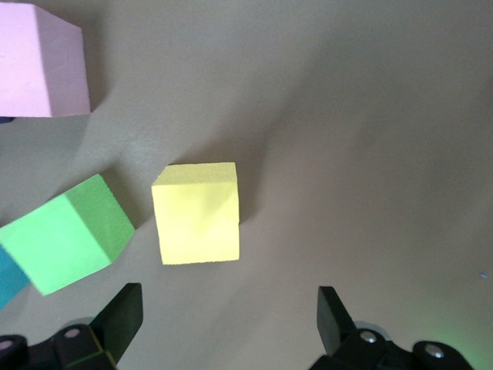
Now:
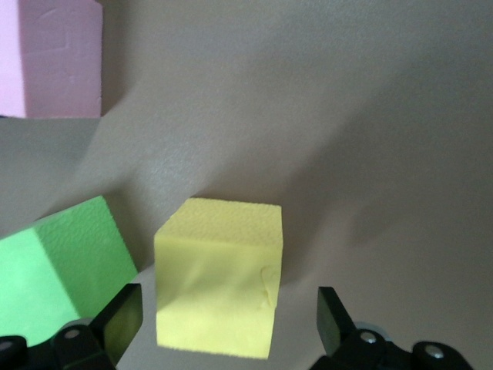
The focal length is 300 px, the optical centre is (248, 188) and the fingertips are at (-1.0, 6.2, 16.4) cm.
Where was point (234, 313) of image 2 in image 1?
[212, 231]
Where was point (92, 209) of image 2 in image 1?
[95, 183]
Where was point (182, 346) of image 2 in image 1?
[180, 262]
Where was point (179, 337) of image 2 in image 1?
[177, 255]
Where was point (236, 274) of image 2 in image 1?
[209, 204]
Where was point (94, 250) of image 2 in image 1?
[103, 211]
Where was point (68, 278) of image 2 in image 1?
[92, 228]
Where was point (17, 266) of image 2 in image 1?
[56, 223]
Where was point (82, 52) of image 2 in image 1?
[74, 65]
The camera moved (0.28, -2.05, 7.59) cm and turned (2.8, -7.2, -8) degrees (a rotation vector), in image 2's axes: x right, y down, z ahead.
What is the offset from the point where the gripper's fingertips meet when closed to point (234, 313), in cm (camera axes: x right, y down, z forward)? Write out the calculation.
In image 1: (212, 231)
Lens distortion: small
Without the rotation = (212, 231) rotated by (-2.8, 7.2, 8) degrees = (243, 243)
Shift in y = 243 - 313 = -70 px
Pixels from centre = 243 - 188 = 55 px
Depth = (focal length * move down - pixels from centre * move ahead) / shift = (300 * (-2.05) - 55 * 7.59) / (-70) = (-615 - 417.45) / (-70) = -1032.45 / (-70) = 14.7 cm
Right of the camera = (x - centre x) * depth / focal length = (234 - 248) * 14.7 / 300 = -0.7 cm
Down from the camera = (y - centre y) * depth / focal length = (313 - 188) * 14.7 / 300 = 6.1 cm
From the fingertips = (right, down, depth) - fingertips = (-0.7, 6.1, 14.7) - (-1.0, 6.2, 16.4) = (0.3, -0.1, -1.7) cm
If I closed now, would that point be between the fingertips? yes
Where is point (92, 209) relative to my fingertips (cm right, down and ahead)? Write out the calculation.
In image 1: (95, 183)
Lens distortion: small
Without the rotation = (95, 183) rotated by (-2.8, 7.2, 8) degrees = (141, 180)
Shift in x = 141 - 92 = 49 px
Pixels from centre = 141 - 248 = -107 px
Depth = (focal length * move right - pixels from centre * move ahead) / shift = (300 * 0.28 - (-107) * 7.59) / 49 = (84 - (-812.13)) / 49 = 896.13 / 49 = 18.3 cm
Right of the camera = (x - centre x) * depth / focal length = (92 - 248) * 18.3 / 300 = -9.5 cm
Down from the camera = (y - centre y) * depth / focal length = (209 - 188) * 18.3 / 300 = 1.3 cm
From the fingertips = (right, down, depth) - fingertips = (-9.5, 1.3, 18.3) - (-1.0, 6.2, 16.4) = (-8.5, -4.9, 1.9) cm
If I closed now, would that point be between the fingertips? no
